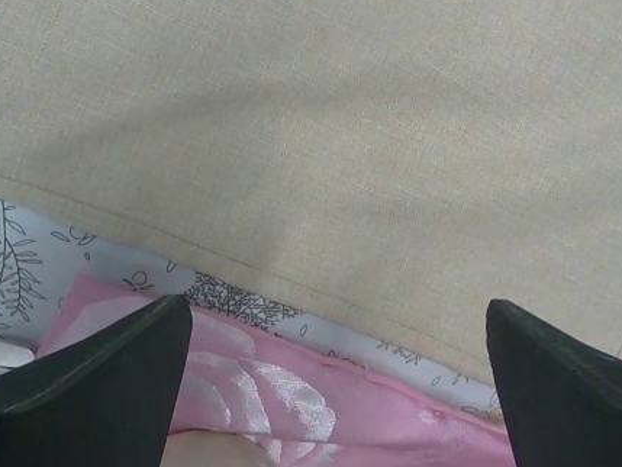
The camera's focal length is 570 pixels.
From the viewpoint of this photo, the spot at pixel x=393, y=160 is 0.238 m away.
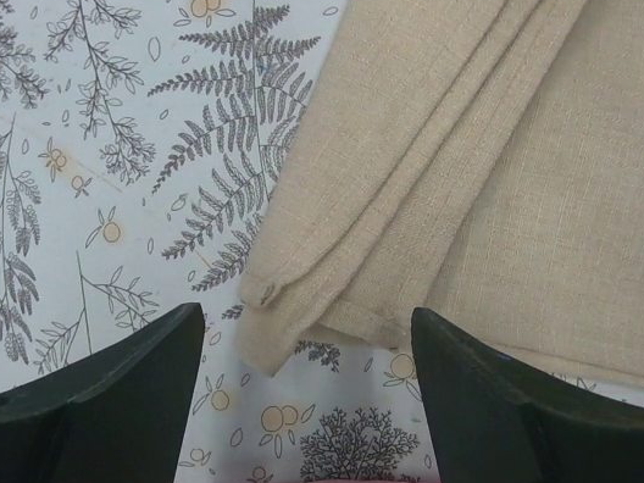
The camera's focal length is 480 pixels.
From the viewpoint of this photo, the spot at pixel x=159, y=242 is 0.208 m away.
